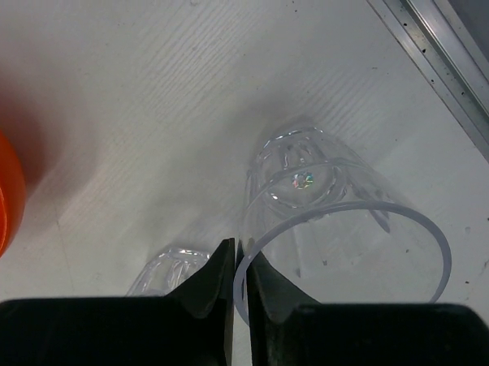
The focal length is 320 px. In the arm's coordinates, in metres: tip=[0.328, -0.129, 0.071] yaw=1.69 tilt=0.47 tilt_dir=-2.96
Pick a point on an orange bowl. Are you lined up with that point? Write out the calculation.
Orange bowl: at (0, 178)
Where the gripper would land: (243, 190)
Error right in the picture ~ -0.112 m
Error up in the picture ~ 0.026 m
Picture right, in the arm's axes = (cos(yaw), sin(yaw)) = (cos(1.69), sin(1.69)) = (-0.119, 0.993)
Picture up, in the arm's axes = (-sin(yaw), cos(yaw)) = (-0.993, -0.119)
Move = error right * picture right + error up * picture up = -0.112 * (-0.119, 0.993) + 0.026 * (-0.993, -0.119) = (-0.012, -0.114) m
Goal = tip + move = (0.328, -0.129) + (-0.012, -0.114) = (0.316, -0.243) m
Distance to move = sqrt((-0.012)**2 + (-0.114)**2) = 0.115 m
Lined up (within 0.02 m)? 0.115 >= 0.02, so no
